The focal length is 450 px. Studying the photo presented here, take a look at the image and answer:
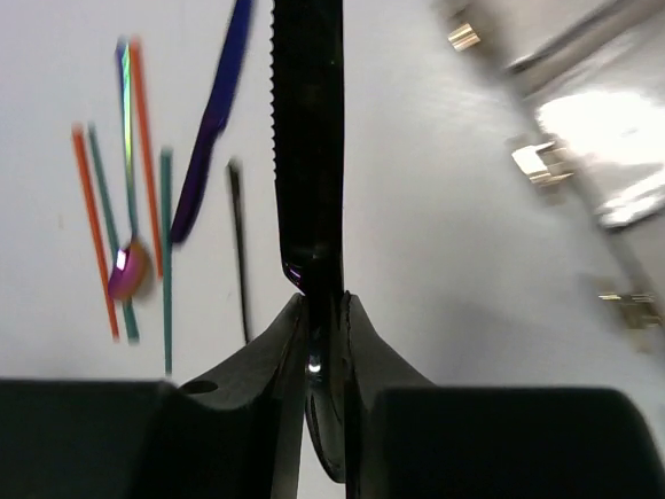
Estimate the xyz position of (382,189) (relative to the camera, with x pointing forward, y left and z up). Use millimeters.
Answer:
(285, -32, 38)

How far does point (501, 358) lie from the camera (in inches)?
10.49

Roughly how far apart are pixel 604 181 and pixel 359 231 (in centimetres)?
14.3

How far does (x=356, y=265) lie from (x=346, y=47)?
0.139 meters

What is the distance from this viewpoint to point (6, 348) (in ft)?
1.617

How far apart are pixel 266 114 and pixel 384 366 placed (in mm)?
261

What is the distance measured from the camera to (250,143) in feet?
1.058

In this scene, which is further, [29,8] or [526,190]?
[29,8]

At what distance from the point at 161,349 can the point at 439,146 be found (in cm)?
28.6

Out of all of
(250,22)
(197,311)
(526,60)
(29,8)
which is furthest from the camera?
(29,8)

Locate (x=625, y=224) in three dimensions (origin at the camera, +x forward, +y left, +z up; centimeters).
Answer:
(22.8, -15.3, 1.3)

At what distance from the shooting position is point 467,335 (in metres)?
0.274

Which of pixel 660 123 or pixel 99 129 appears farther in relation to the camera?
pixel 99 129

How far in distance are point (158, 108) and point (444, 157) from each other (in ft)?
0.746

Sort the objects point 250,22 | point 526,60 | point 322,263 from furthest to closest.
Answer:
point 250,22 > point 526,60 > point 322,263

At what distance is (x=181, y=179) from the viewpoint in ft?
1.159

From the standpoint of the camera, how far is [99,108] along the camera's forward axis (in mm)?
382

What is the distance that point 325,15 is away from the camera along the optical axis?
0.103m

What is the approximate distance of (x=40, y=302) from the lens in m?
0.455

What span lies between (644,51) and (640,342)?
15.0 cm

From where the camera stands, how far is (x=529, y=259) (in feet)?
0.829

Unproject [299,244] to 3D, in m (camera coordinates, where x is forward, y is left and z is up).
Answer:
(0.130, 0.009, 0.001)

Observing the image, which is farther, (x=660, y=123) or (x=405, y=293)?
(x=405, y=293)
